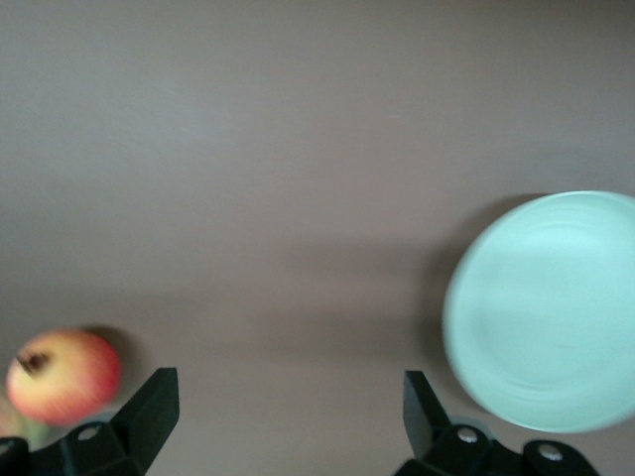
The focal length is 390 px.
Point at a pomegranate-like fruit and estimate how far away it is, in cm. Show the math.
Pixel: (62, 377)
Edge pixels: (63, 330), (63, 425)
Apparent size = 425 − 330 = 95 px
Real size ≈ 7.6 cm
Depth = focal length × real size / apparent size = 390 × 7.6 / 95 = 31.2 cm
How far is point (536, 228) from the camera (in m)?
0.351
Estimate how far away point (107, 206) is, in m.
0.352
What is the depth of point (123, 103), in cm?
34.0
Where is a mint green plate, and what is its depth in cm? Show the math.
Pixel: (546, 311)
Edge pixels: (538, 198), (538, 429)
Apparent size = 429 − 198 = 231 px
Real size ≈ 21.8 cm
Depth = focal length × real size / apparent size = 390 × 21.8 / 231 = 36.8 cm
